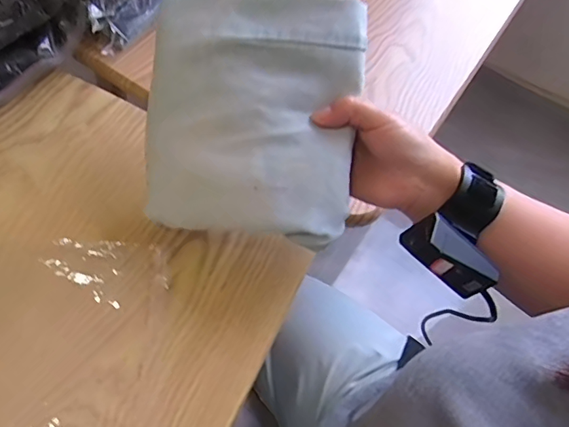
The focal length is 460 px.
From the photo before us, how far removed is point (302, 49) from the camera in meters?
0.35

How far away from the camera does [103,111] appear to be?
0.47 metres

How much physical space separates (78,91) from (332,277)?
0.92 metres

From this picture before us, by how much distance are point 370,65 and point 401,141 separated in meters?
0.21

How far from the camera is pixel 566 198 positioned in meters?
1.64

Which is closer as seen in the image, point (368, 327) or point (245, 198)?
point (245, 198)

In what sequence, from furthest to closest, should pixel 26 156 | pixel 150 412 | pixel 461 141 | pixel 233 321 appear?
1. pixel 461 141
2. pixel 26 156
3. pixel 233 321
4. pixel 150 412

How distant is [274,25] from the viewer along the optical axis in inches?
13.73

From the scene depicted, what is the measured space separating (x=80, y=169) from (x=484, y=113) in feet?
4.42

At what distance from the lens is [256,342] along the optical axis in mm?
384

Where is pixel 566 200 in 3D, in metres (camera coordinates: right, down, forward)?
(0.905, -0.046, 1.643)

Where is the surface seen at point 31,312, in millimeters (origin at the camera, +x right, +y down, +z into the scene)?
(-209, 82, 363)

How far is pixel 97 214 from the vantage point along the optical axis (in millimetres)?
414

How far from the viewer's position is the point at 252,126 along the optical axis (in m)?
0.35

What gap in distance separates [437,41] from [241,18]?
32.9 centimetres

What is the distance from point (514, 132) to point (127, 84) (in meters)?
1.33

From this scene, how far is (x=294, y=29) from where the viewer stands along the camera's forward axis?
34.8 centimetres

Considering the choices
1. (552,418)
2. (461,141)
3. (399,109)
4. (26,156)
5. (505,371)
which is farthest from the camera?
(461,141)

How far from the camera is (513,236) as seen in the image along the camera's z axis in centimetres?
39.0

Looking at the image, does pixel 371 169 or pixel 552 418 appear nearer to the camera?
pixel 552 418

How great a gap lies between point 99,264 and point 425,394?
0.863 ft

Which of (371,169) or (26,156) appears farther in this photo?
(26,156)

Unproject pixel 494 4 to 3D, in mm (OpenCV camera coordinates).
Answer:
(270, -272, 638)
